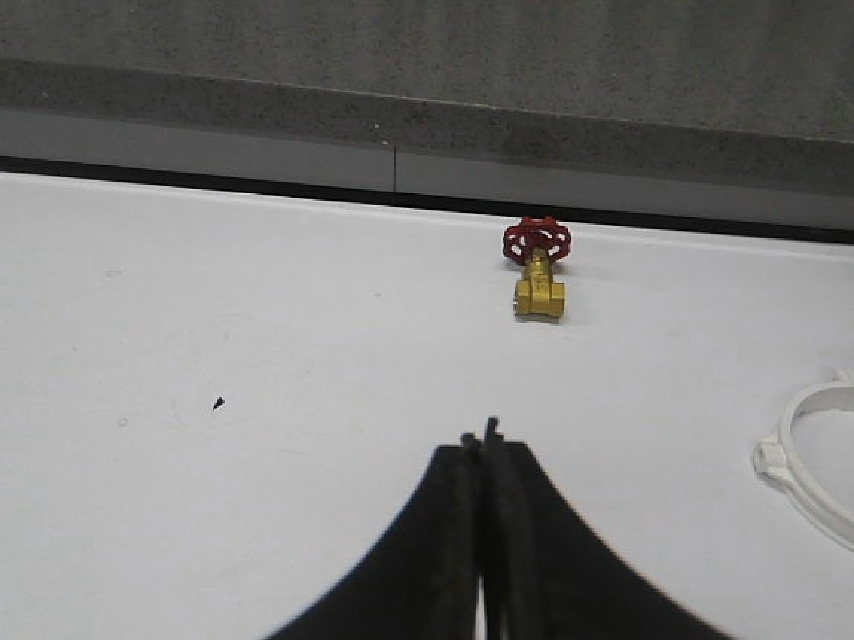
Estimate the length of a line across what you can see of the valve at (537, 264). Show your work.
Physical span: about 7.1 cm
Opposite edges: (537, 219), (537, 313)
Apparent span = 313 - 219 = 94 px
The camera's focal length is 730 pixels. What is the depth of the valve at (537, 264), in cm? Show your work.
Distance = focal length * physical span / apparent span = 730 * 7.1 / 94 = 55.1 cm
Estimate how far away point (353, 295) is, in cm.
52.3
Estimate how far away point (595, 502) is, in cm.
40.9
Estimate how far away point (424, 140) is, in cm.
57.0
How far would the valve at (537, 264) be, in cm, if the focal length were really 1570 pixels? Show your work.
Distance = focal length * physical span / apparent span = 1570 * 7.1 / 94 = 118.6 cm
